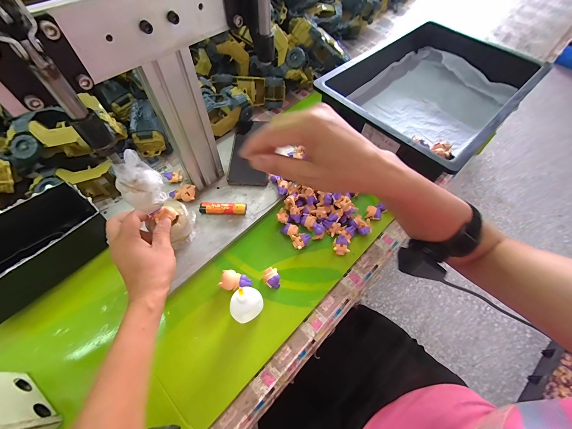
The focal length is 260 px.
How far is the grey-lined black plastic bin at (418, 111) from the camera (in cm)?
57.4
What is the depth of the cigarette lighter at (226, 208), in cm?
45.7
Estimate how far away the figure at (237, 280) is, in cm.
39.4
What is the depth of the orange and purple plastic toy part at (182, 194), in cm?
46.1
